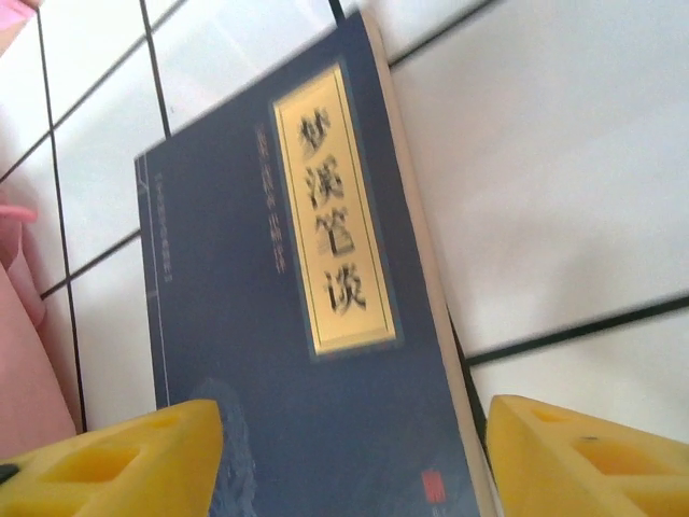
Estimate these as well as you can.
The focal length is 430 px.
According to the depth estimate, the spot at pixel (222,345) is 0.164m from the camera.
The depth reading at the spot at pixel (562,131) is 0.116m.
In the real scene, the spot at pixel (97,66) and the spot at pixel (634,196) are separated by 0.273m, point to point.
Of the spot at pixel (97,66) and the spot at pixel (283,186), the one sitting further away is the spot at pixel (97,66).
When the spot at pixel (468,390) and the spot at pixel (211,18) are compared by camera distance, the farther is the spot at pixel (211,18).
